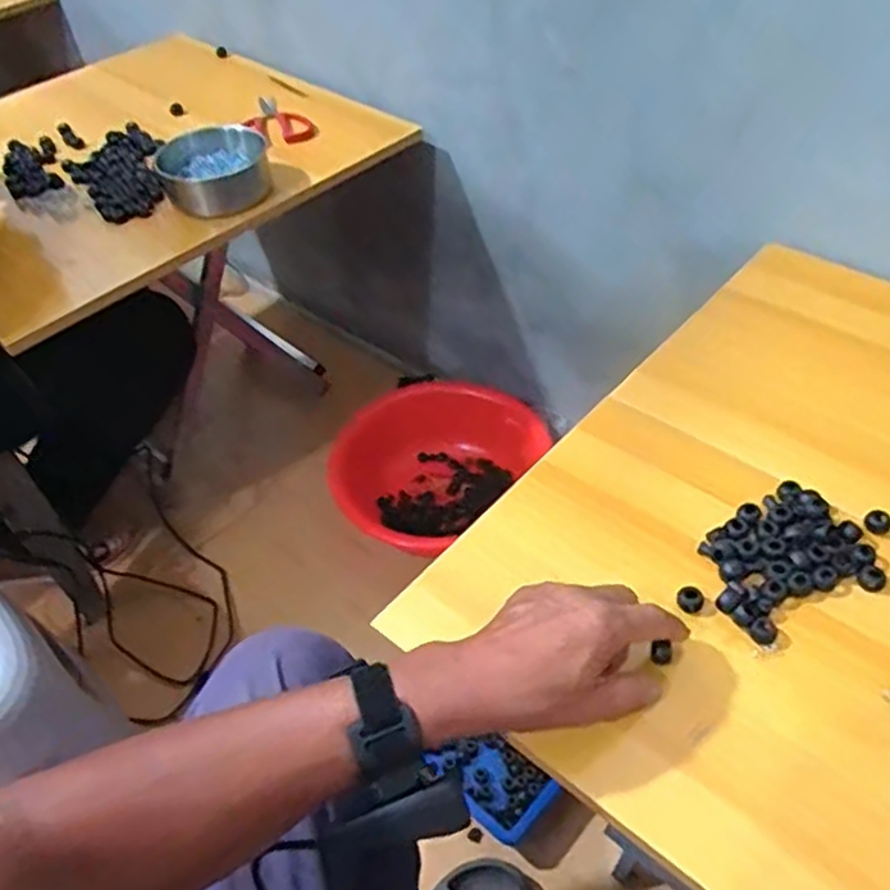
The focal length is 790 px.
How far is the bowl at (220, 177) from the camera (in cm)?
93.1
